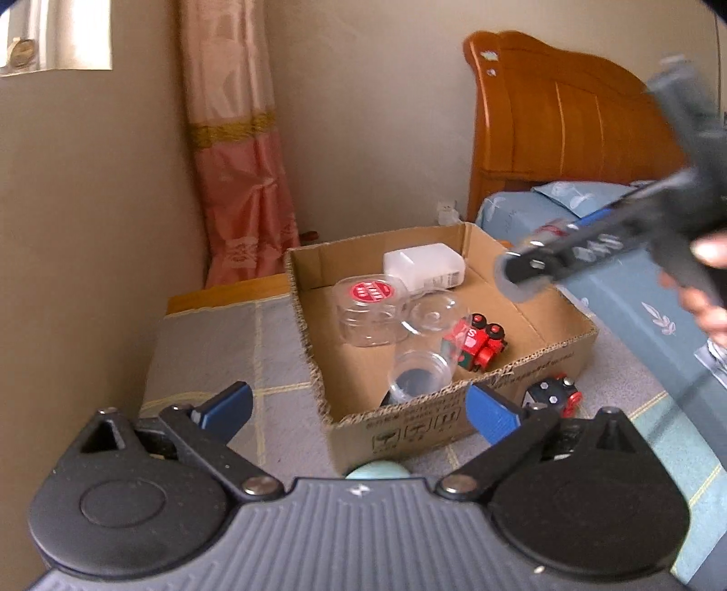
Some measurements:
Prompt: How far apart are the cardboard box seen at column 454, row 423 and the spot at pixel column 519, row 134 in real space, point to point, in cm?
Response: 110.6 cm

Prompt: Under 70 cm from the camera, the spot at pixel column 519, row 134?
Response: no

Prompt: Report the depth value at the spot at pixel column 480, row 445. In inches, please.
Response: 10.0 in

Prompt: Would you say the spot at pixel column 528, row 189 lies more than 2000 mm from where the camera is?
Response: no

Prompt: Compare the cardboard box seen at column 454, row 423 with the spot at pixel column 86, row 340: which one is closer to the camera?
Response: the cardboard box seen at column 454, row 423

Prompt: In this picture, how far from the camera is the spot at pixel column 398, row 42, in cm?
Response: 86.9 cm

